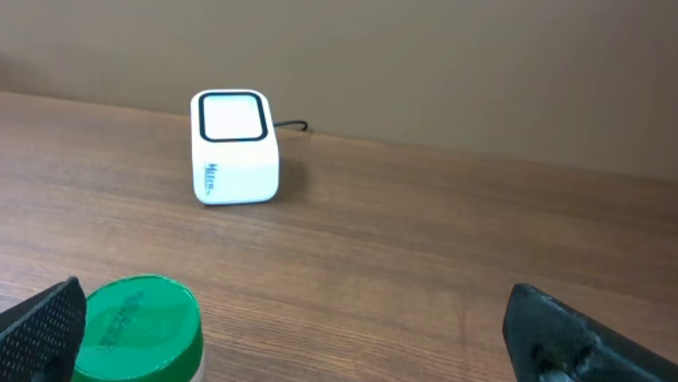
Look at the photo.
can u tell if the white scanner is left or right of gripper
left
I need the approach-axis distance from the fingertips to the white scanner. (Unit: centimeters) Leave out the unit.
33.5
